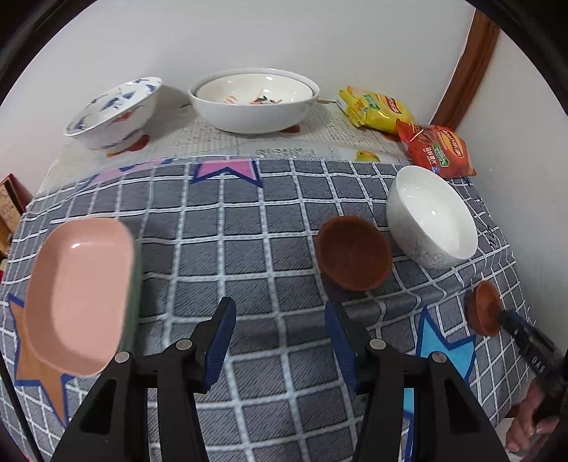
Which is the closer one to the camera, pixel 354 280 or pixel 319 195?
pixel 354 280

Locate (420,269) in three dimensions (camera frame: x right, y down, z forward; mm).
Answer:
(156, 25, 209)

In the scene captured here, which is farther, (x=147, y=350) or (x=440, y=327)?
(x=440, y=327)

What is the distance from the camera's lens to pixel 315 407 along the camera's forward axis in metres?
0.136

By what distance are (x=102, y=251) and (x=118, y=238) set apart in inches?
1.20

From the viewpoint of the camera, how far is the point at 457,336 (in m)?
0.170

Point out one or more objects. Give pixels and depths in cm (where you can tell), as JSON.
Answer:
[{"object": "pink dish", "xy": [78, 294]}, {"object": "grey checked cloth", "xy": [269, 248], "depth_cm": 20.0}, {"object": "white bowl", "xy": [432, 213], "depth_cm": 21.7}]

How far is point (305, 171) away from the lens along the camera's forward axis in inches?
9.83

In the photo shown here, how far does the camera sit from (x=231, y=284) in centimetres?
17.9

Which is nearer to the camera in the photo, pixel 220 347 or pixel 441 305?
pixel 220 347

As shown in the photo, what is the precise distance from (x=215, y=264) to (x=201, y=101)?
20.1 centimetres

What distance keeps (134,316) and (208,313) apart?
2.39 inches

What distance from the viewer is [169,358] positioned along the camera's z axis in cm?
6.4

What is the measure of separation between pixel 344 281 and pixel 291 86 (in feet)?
1.093

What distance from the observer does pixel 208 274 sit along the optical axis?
0.181 m

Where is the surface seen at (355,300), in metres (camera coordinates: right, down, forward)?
(0.064, 0.046, 0.178)

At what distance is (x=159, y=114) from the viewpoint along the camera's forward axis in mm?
313

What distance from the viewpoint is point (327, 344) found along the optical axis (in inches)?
6.26
